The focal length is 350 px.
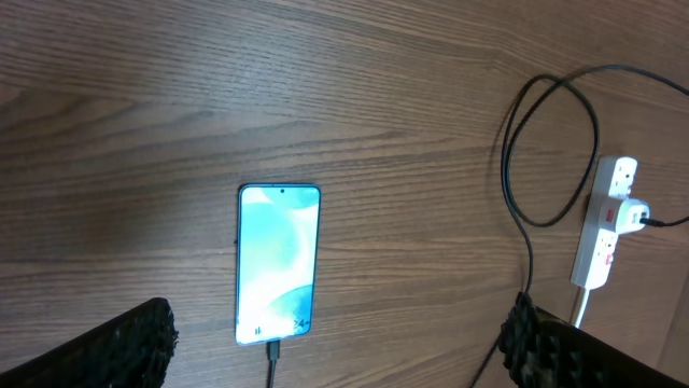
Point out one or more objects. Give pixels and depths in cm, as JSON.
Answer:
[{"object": "white power strip", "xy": [605, 220], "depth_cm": 49.6}]

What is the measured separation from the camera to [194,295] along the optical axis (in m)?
0.314

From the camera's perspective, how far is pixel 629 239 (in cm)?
61.0

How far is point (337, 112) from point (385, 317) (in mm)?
244

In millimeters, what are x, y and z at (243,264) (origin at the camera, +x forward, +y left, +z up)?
(319, 92, -63)

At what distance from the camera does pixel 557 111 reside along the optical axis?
1.494ft

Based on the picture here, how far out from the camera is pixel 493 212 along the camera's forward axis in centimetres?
44.9

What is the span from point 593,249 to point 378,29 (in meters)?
0.462

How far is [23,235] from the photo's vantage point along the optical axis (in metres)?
0.252

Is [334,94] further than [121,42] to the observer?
Yes

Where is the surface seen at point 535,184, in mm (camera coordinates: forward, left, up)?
(470, -257, 14)

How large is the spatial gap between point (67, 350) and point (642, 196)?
769mm

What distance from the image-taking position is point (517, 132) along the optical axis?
430 mm

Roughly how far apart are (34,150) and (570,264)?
2.182 feet

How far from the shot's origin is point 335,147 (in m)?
0.338

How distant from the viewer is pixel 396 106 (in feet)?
1.166

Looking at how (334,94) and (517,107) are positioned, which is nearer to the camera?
(334,94)

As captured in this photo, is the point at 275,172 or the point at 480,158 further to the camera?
the point at 480,158
